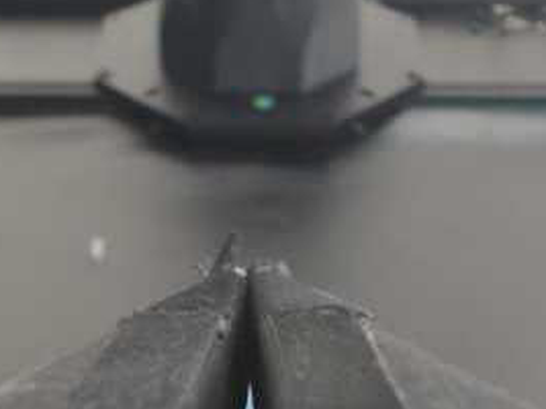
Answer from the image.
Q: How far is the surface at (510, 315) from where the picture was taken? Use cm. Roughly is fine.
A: 63 cm from the camera.
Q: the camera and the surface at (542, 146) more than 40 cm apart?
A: yes
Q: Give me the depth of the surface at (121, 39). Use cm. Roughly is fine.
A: The surface at (121, 39) sits about 88 cm away.
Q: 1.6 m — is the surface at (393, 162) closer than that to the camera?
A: yes
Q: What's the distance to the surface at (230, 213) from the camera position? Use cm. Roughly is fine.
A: Roughly 71 cm.
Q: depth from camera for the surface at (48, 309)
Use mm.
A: Roughly 628 mm.
